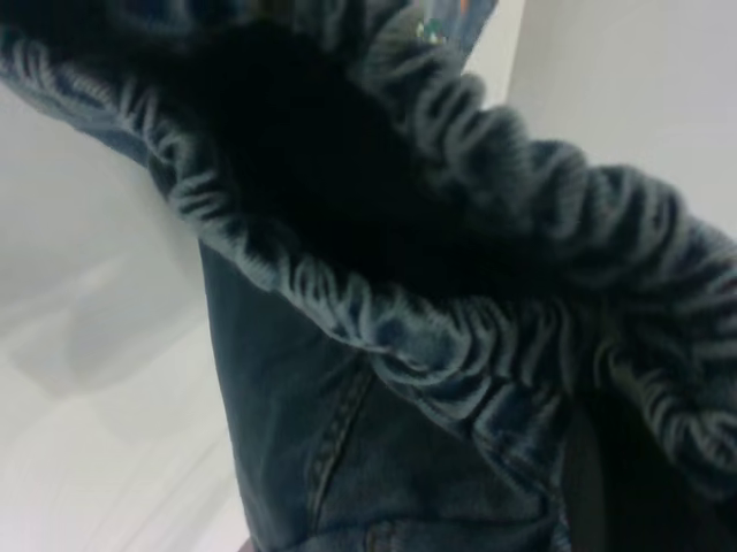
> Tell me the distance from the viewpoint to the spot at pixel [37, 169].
Around 24.2 centimetres.
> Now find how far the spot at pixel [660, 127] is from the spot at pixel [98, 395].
Roughly 55.6 centimetres in a straight line.
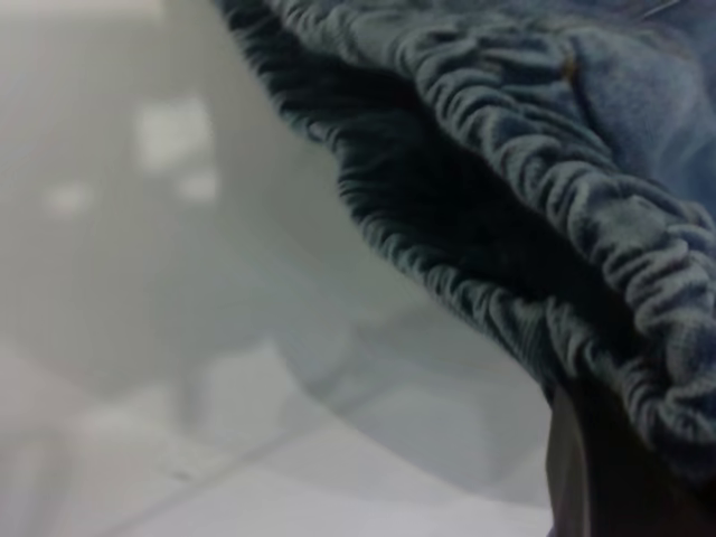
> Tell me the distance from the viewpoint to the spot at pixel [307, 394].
Around 28.4 centimetres.
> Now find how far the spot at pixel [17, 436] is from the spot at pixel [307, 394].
Roughly 10.7 centimetres in a straight line.
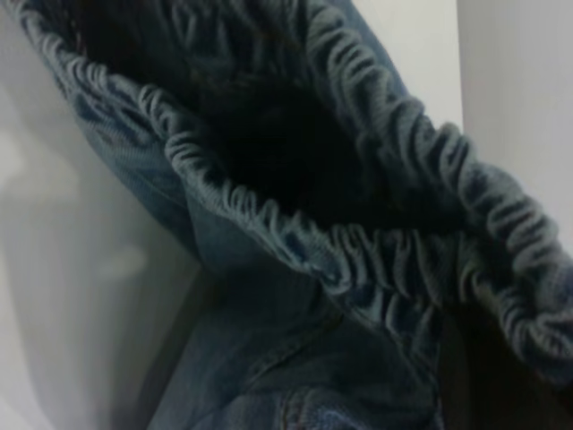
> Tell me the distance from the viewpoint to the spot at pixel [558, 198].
Around 67.2 centimetres.
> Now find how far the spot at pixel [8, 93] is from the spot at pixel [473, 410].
Roughly 19.8 centimetres in a straight line.
